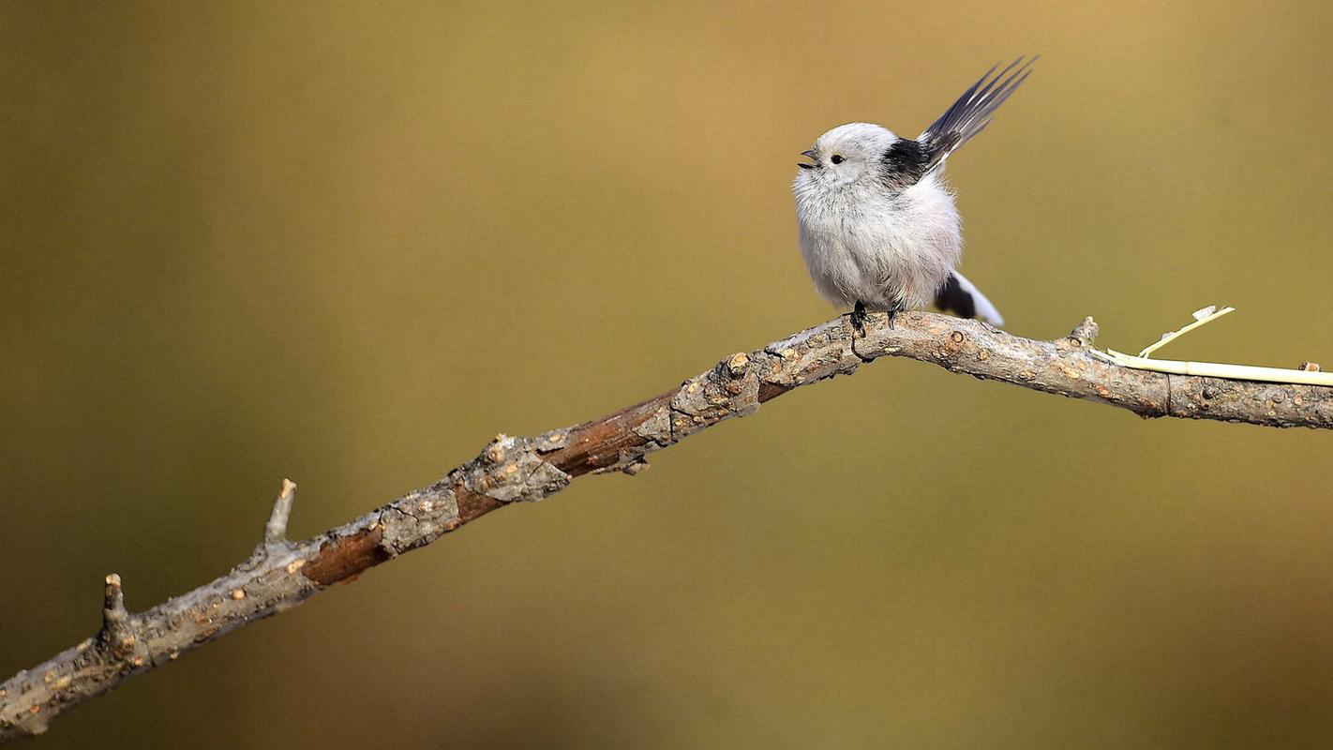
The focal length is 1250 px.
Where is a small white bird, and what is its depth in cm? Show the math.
Position in the image: (893, 209)
Edge pixels: (846, 303), (1019, 57)
Span in the image = √((1019 − 846)² + (303 − 57)²) = 301 px
Real span ≈ 9.0 cm
Distance = focal length × real span / span in the image = 1250 × 9.0 / 301 = 37.4 cm
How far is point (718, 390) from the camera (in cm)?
34.9
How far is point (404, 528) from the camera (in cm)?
36.0
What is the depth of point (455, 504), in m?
0.361
